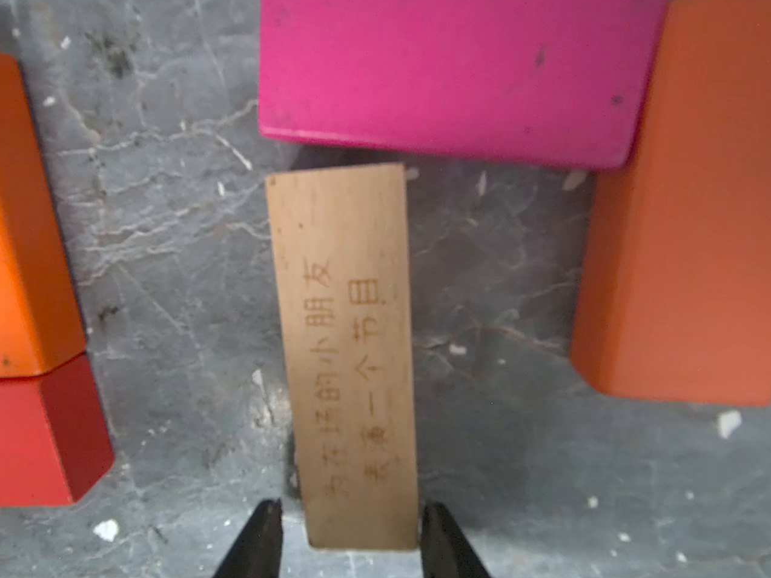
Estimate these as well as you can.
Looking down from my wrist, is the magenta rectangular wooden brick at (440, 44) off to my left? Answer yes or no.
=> no
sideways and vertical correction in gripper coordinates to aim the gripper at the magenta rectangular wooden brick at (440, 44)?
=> 1.3 cm to the right / 9.2 cm up
